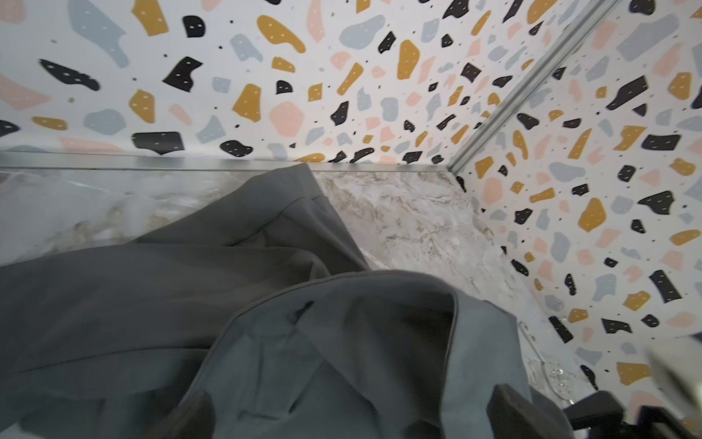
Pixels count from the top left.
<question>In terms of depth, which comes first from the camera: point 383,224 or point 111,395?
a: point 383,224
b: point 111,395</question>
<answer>b</answer>
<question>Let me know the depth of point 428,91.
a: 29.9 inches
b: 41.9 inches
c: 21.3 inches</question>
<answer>c</answer>
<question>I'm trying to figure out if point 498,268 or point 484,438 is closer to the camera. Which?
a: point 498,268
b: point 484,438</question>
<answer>b</answer>
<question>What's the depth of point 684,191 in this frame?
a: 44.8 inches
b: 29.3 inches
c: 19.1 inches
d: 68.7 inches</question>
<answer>c</answer>
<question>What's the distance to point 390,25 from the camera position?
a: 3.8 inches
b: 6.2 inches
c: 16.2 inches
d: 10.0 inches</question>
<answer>c</answer>
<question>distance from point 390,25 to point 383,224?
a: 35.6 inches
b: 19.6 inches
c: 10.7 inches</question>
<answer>c</answer>
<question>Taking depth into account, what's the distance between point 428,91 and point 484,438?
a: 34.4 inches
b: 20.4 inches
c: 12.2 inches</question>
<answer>b</answer>
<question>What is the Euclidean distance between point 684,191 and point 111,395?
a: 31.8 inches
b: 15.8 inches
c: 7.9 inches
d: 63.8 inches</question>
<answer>a</answer>
